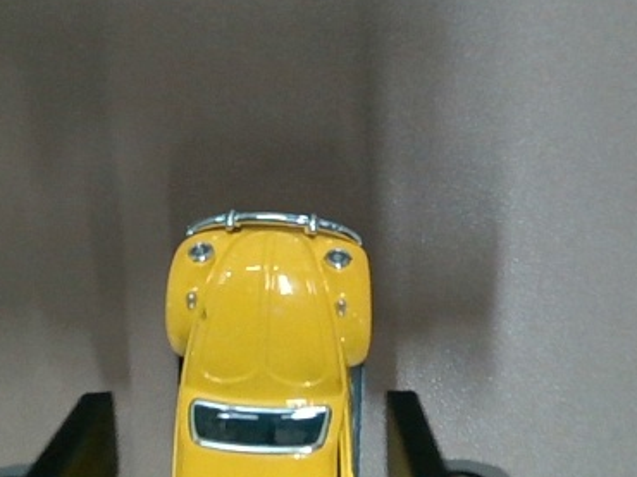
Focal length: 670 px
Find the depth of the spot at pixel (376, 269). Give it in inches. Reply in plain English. The spot at pixel (376, 269) lies at roughly 6.5 in from the camera.
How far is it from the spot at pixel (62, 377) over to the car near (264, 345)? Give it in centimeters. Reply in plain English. The distance separating the spot at pixel (62, 377) and the car near (264, 345) is roughly 7.0 cm.
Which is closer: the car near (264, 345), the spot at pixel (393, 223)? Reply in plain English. Looking at the car near (264, 345) and the spot at pixel (393, 223), what sits nearer the lens is the car near (264, 345).
